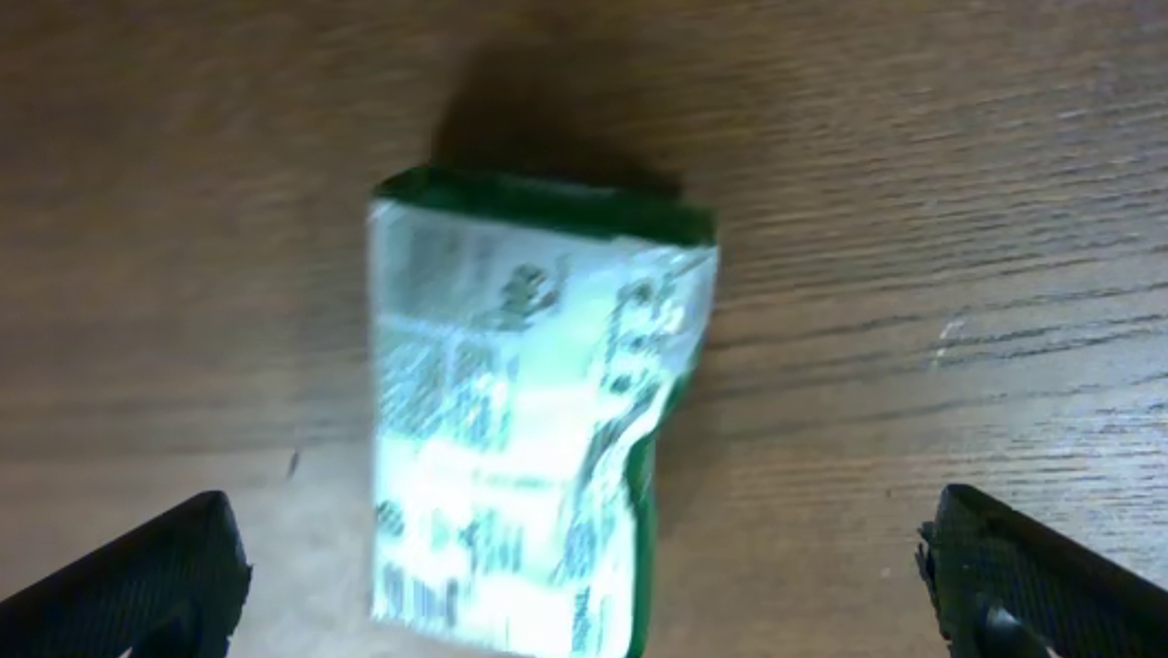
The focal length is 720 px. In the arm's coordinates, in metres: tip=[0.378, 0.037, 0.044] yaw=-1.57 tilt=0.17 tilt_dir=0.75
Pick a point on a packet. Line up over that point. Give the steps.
Packet: at (535, 417)
Going straight down, the gripper lands at: (601, 436)
Gap right in the image ≈ -0.011 m
Gap up in the image ≈ 0.003 m
Image right, in the arm's axes = (cos(yaw), sin(yaw)) = (cos(-1.57), sin(-1.57)) = (0.001, -1.000)
Image up, in the arm's axes = (-sin(yaw), cos(yaw)) = (1.000, 0.001)
Move = gap right · image right + gap up · image up = -0.011 · (0.001, -1.000) + 0.003 · (1.000, 0.001) = (0.003, 0.011) m
New position = tip + move = (0.378, 0.037) + (0.003, 0.011) = (0.381, 0.048) m
Length of the move = √(0.003² + 0.011²) = 0.011 m
Lined up before the move (within 0.02 m)? 0.011 < 0.02, so yes
